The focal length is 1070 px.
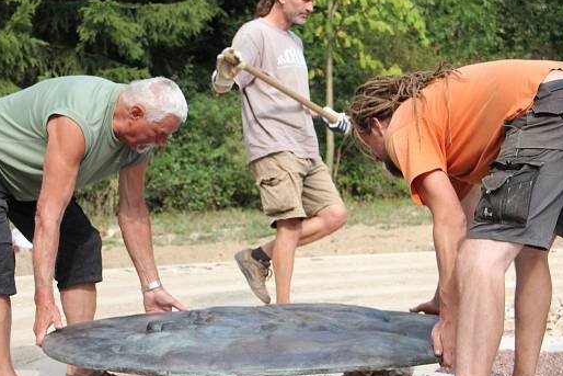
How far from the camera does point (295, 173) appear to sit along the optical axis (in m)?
5.66

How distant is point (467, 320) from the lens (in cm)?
314

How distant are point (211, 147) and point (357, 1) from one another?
270cm

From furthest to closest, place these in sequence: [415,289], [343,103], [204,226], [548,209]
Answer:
[343,103]
[204,226]
[415,289]
[548,209]

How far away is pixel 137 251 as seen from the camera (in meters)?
4.51

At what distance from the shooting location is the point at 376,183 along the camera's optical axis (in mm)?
14133

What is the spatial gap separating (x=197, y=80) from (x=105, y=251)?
6007 millimetres

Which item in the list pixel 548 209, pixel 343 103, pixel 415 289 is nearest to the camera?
pixel 548 209

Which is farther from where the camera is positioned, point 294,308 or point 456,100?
point 294,308

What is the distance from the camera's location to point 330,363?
336cm

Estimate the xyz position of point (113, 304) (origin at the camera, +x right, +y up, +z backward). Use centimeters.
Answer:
(-105, -73, -668)

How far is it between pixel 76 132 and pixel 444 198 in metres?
1.38

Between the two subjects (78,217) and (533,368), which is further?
(78,217)

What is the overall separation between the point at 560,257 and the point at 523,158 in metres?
5.31

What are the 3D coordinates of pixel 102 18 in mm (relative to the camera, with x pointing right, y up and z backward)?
(-2198, 2083, -13178)

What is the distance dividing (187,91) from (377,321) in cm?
1095

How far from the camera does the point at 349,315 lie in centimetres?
424

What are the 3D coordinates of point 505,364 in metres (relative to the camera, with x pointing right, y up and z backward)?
(1.01, -0.80, -4.79)

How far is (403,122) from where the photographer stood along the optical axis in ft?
10.9

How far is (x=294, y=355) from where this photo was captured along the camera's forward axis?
3.42m

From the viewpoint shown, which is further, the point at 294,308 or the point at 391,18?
the point at 391,18

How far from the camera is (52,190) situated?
377cm

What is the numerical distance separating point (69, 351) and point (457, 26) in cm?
1440
